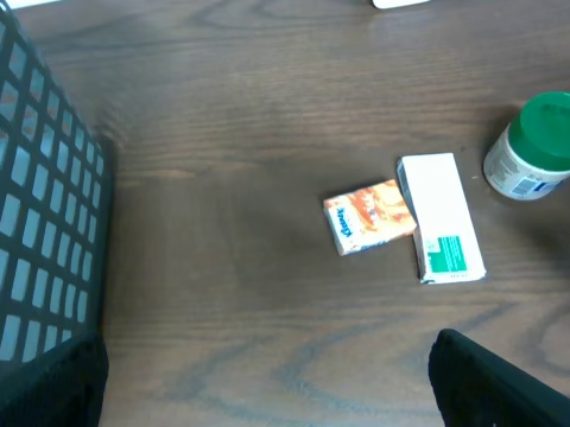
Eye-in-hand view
Where does the white box at column 450, row 262 sit laterally compared with the fingertips? Give it in centimeters.
Answer:
right 16.2
teleop check: sideways distance from claw to the green cap? Give it in centimeters.
Answer:
right 23.8
how far ahead of the gripper tips is the white box at column 450, row 262 along its axis
Give it in centimeters.
Answer:
21.7
